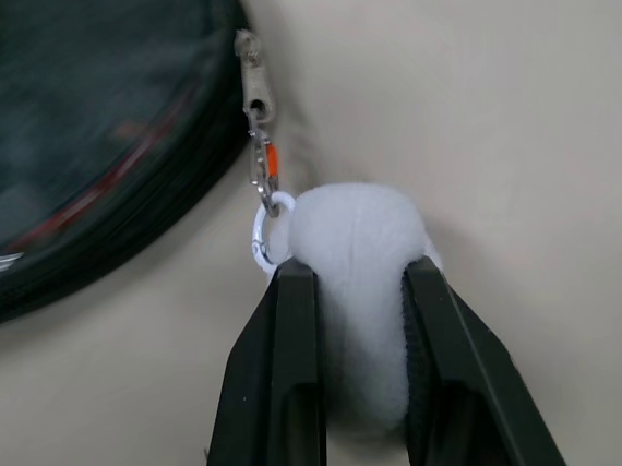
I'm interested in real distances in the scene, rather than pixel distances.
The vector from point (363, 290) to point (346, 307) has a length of 0.4 cm.
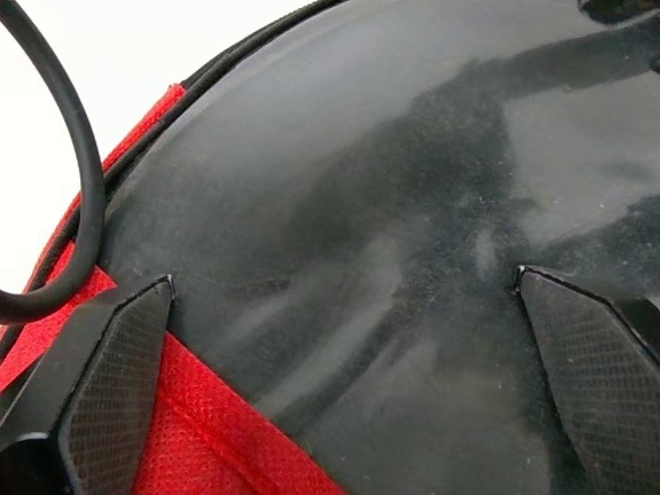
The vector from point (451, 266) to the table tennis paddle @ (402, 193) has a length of 2.0 cm.
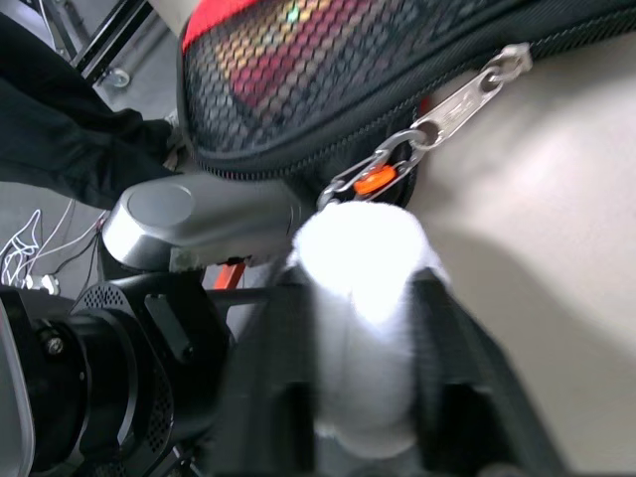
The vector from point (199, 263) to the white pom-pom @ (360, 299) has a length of 30.8 cm.
